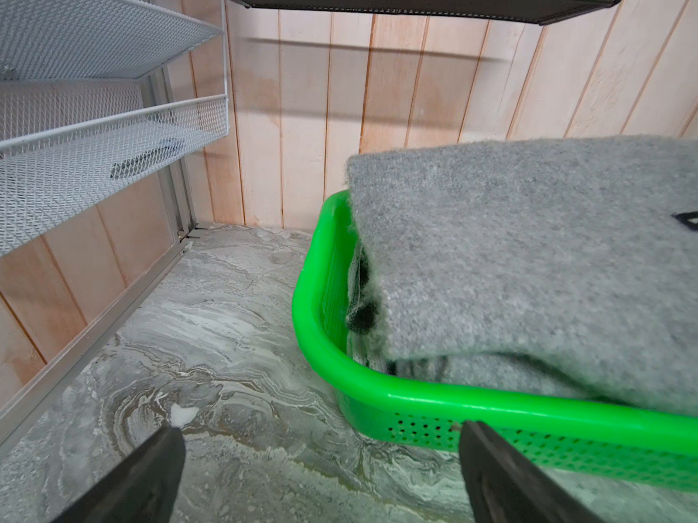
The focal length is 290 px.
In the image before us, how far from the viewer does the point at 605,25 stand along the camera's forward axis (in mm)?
376

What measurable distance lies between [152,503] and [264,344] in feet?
0.645

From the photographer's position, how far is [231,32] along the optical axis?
372 millimetres

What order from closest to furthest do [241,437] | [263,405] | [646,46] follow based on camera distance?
[241,437] < [263,405] < [646,46]

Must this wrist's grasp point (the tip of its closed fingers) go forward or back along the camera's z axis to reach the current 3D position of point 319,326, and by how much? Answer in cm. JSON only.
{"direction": "forward", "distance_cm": 6.7}

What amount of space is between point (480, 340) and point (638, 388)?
6.9cm

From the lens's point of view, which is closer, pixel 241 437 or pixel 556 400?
pixel 556 400

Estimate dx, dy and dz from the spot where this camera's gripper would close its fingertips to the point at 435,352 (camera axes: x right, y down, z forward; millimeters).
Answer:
(46, -15, 37)

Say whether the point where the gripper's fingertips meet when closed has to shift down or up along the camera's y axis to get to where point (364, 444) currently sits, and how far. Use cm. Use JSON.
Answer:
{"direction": "down", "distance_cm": 6.8}

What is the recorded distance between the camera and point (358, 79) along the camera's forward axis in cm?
39.8

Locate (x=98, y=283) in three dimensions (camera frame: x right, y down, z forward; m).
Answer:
(-0.290, 0.024, 0.313)

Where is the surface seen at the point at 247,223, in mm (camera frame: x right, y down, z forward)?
(-179, -60, 496)

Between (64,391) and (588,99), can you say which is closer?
(64,391)

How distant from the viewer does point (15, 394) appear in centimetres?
22.0

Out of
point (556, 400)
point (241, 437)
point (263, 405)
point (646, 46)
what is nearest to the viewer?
point (556, 400)

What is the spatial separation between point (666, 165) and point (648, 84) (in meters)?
0.244

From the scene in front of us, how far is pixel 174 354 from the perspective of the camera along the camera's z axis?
247 mm

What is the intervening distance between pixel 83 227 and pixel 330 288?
28.6cm

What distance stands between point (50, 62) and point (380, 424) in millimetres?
351

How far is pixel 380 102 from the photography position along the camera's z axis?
1.352 ft

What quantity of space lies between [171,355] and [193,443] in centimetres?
8.5

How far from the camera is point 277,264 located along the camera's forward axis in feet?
1.228

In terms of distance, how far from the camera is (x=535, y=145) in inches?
11.01

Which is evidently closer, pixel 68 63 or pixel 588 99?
pixel 68 63

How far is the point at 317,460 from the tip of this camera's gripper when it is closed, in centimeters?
12.3

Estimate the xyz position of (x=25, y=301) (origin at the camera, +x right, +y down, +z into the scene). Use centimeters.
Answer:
(-29.4, 3.4, 23.9)

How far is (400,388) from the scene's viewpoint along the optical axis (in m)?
0.133
